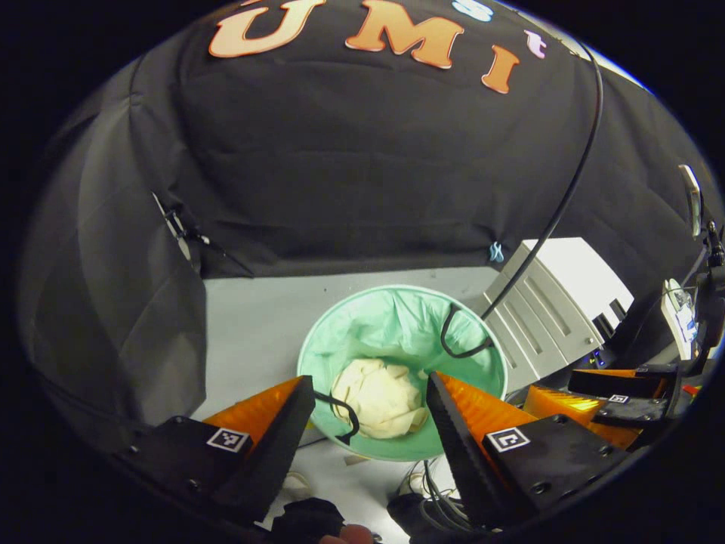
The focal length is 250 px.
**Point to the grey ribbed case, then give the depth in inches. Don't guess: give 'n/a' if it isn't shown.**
547,310, 20.5 in

